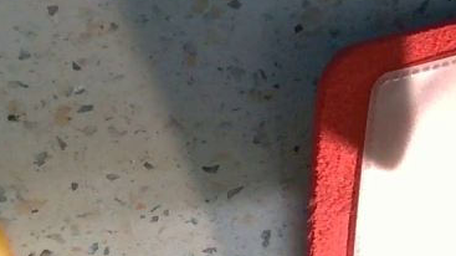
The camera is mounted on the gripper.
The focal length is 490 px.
In the gripper's own frame, what is the left/right and up/down move toward the card holder at (449,136) in metres?
right: 0.044 meters and up: 0.015 meters
Given the gripper's current pointing direction, how far ahead of the fingertips is the card holder at (449,136) in metres?
approx. 0.016 meters
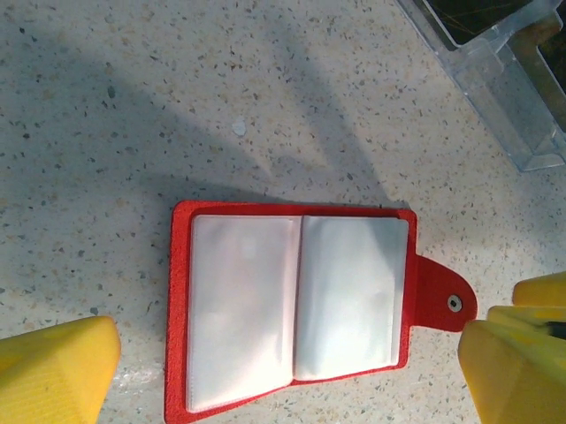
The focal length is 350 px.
Given the gripper's current pointing direction, how far ahead of the fingertips is the red card holder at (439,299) in metres?
approx. 0.095 meters
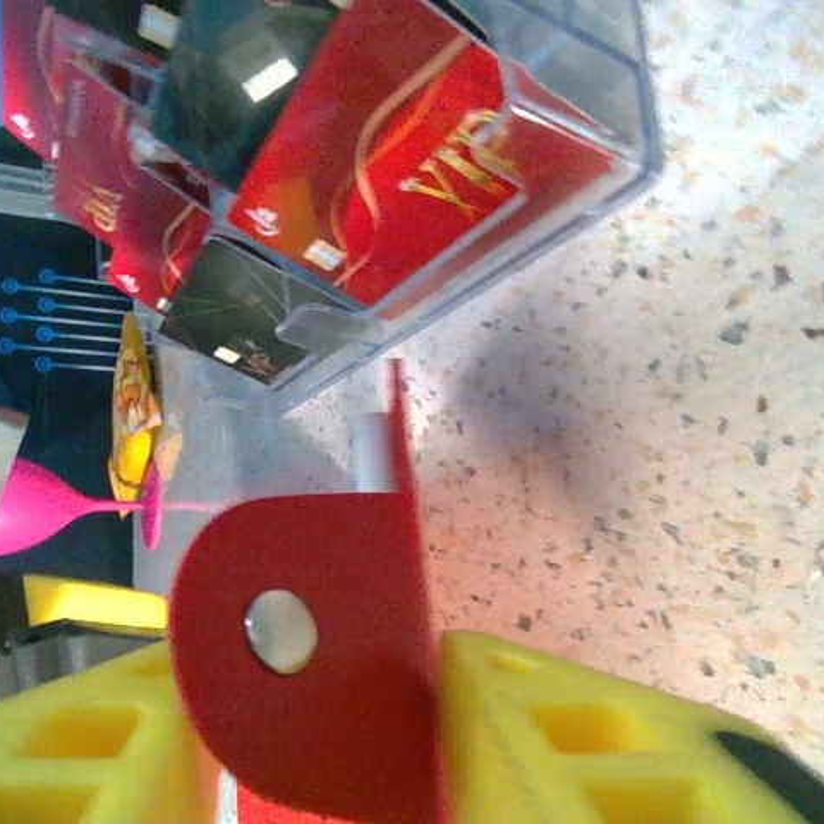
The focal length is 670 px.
Given the gripper's current pointing direction, how far ahead of the fingertips is the red card at (153,227) in metres?
approx. 0.158 meters
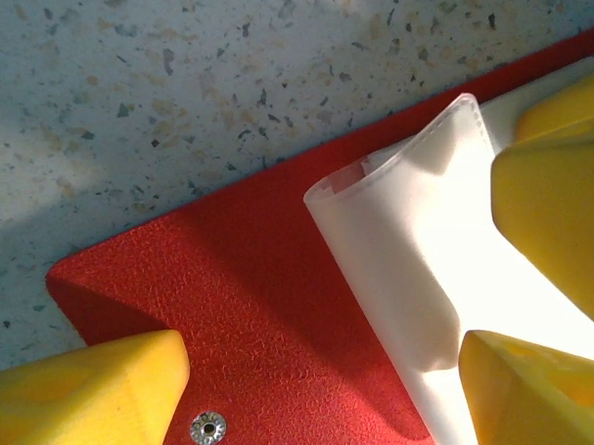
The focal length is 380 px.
Given the gripper's current pointing direction, how far ahead of the fingertips is the red card holder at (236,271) in metres?
approx. 0.007 meters
